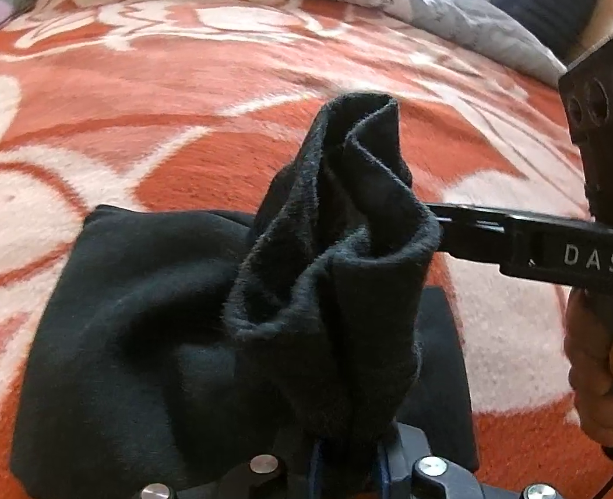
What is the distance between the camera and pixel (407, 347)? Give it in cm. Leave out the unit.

7.8

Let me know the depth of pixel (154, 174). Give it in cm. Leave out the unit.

29.7

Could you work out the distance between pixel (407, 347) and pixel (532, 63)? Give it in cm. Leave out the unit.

119.4

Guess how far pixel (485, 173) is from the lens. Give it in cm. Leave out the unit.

41.2

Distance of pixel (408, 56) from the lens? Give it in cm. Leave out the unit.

62.5

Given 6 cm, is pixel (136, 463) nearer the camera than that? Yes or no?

no

